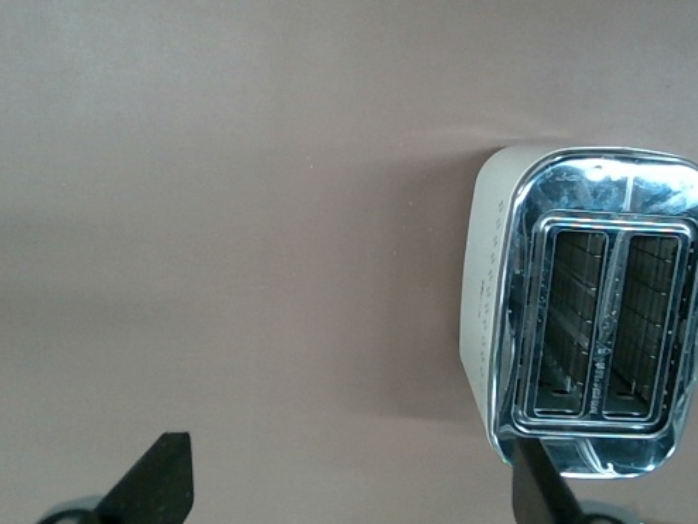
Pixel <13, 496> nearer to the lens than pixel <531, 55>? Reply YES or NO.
NO
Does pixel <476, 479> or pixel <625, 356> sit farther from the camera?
pixel <476, 479>
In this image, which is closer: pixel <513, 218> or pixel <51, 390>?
pixel <513, 218>
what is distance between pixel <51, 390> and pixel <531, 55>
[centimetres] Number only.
60.7
